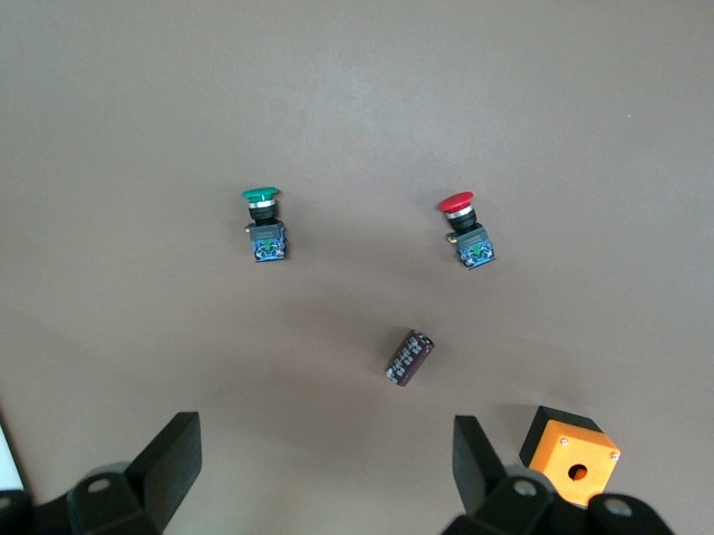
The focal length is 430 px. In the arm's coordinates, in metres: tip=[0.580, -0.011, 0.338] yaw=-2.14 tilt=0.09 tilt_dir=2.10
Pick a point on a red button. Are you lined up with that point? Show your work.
Red button: pixel (457, 201)
Spot straight below the gripper: (359, 262)
Offset right in the picture ≈ 0.105 m
Offset up in the picture ≈ 0.070 m
Picture right, in the arm's axes = (cos(yaw), sin(yaw)) = (cos(-2.14), sin(-2.14)) = (-0.539, -0.842)
Picture up, in the arm's axes = (-sin(yaw), cos(yaw)) = (0.842, -0.539)
Move = offset right × picture right + offset up × picture up = 0.105 × (-0.539, -0.842) + 0.070 × (0.842, -0.539) = (0.002, -0.126) m
Target = tip + move = (0.580, -0.011) + (0.002, -0.126) = (0.582, -0.137) m
Length of the move = √(0.002² + (-0.126)²) = 0.126 m
Lined up (within 0.02 m)? 0.126 ≥ 0.02, so no
